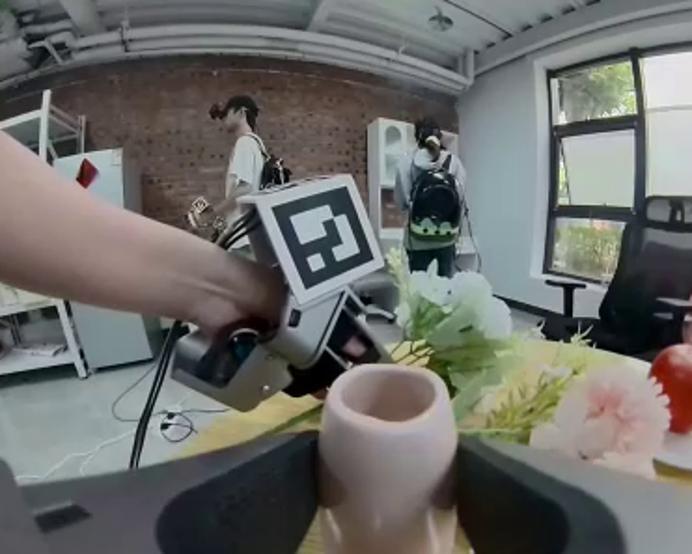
**Would you say the pinkish vase at pixel x=388, y=480 sits under 5 cm away from the camera?**
no

**Depth estimate for point x=586, y=124, please. (Unit: centimeters)**
~193.7 cm

**Let me check the distance from the pinkish vase at pixel x=388, y=480 to point x=353, y=530. (Unit: centimeters)**
~3.0 cm

**Camera-to-point x=275, y=424 range in centimeters?**
~25.7 cm

**depth from camera for point x=379, y=69
(Unit: centimeters)**
~256.3 cm

**Quick check: how far is point x=275, y=424 from point x=422, y=485 in centimeters?**
~22.2 cm

